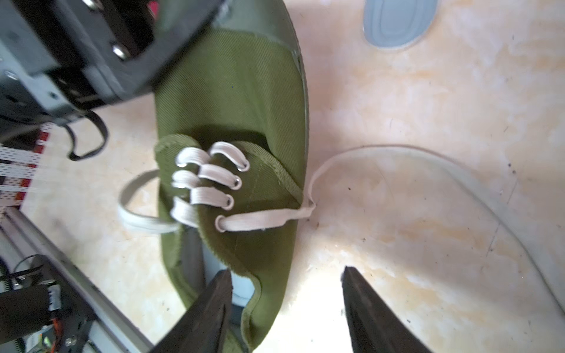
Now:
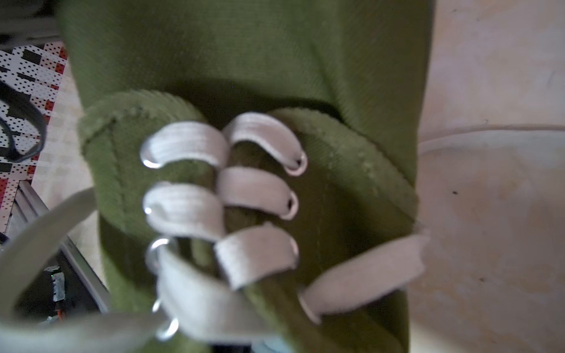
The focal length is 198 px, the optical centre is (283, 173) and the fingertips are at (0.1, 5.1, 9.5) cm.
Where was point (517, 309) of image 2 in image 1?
[381, 253]
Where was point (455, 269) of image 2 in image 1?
[350, 234]
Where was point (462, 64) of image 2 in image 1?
[350, 112]
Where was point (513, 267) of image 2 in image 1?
[378, 229]
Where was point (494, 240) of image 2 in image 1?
[369, 214]
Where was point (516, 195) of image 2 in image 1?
[378, 188]
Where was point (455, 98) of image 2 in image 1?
[348, 131]
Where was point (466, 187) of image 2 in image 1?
[355, 184]
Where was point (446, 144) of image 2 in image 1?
[347, 156]
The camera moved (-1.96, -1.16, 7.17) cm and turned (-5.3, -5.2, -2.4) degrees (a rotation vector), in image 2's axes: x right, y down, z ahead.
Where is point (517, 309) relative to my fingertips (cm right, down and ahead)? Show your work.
In image 1: (381, 253)
Lens distortion: small
With the camera's turn undone = (381, 253) rotated by (5.3, 5.2, 2.4) degrees = (397, 240)
Disparity in x = 397 − 517 = -120 px
Pixels from centre = 397 − 283 = 114 px
Depth = (focal length × move right − pixels from centre × move ahead) ÷ disparity = (198 × (-1.96) − 114 × 7.17) ÷ (-120) = (-388.08 − 817.38) ÷ (-120) = -1205.46 ÷ (-120) = 10.0 cm
Right of the camera ≈ 11.8 cm
Down from the camera ≈ 6.4 cm
From the fingertips = (right, down, depth) − fingertips = (11.8, 6.4, 10.0) − (0.1, 5.1, 9.5) = (11.7, 1.3, 0.5) cm
Would closing now pinch that exact spot? no
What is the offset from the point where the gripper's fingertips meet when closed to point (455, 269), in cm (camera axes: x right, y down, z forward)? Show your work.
In image 1: (350, 234)
Lens distortion: small
With the camera's turn undone = (350, 234) rotated by (5.3, 5.2, 2.4) degrees = (366, 219)
Disparity in x = 366 − 455 = -89 px
Pixels from centre = 366 − 283 = 83 px
Depth = (focal length × move right − pixels from centre × move ahead) ÷ disparity = (198 × (-1.96) − 83 × 7.17) ÷ (-89) = (-388.08 − 595.11) ÷ (-89) = -983.19 ÷ (-89) = 11.0 cm
Right of the camera ≈ 9.5 cm
Down from the camera ≈ 5.0 cm
From the fingertips = (right, down, depth) − fingertips = (9.5, 5.0, 11.0) − (0.1, 5.1, 9.5) = (9.4, -0.1, 1.5) cm
Would closing now pinch that exact spot? no
